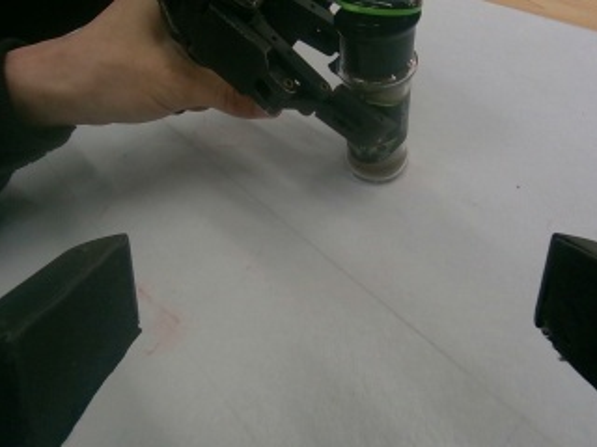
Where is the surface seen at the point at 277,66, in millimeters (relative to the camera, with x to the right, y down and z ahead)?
(-10, -74, 190)

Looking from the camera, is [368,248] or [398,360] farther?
[368,248]

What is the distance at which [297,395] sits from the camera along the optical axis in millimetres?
194

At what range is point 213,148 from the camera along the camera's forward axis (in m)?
0.306

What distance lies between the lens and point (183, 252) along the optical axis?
253 mm

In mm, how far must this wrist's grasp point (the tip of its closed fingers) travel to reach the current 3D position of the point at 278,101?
103

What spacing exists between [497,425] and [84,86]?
25.6cm

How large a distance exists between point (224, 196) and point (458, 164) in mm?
156

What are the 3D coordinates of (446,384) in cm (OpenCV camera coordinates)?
(6.9, 7.5, 18.8)

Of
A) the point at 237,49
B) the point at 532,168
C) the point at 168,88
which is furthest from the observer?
the point at 532,168

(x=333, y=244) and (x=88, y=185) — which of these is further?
(x=88, y=185)

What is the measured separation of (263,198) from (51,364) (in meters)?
0.213

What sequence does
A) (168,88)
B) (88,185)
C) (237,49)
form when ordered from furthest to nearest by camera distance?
(88,185) > (168,88) > (237,49)

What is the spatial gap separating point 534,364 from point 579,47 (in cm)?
26.4

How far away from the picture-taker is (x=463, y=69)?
1.049 ft

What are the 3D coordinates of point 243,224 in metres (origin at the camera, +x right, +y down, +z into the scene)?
(-0.035, 0.001, 0.259)

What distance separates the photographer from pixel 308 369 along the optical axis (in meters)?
0.201

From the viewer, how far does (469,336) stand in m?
0.199

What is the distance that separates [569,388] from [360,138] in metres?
0.154

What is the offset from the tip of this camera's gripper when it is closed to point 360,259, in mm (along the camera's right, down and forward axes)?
(27, 14, 121)

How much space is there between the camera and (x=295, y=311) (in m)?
0.220

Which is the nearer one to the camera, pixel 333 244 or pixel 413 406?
pixel 413 406

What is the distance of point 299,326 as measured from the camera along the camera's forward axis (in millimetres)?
214

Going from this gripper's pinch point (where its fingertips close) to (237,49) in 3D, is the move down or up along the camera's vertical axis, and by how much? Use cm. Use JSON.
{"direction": "up", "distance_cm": 8.6}

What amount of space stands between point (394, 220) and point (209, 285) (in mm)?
116

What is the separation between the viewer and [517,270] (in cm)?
21.6

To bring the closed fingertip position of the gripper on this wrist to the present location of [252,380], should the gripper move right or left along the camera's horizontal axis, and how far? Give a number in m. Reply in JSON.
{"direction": "left", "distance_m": 0.031}
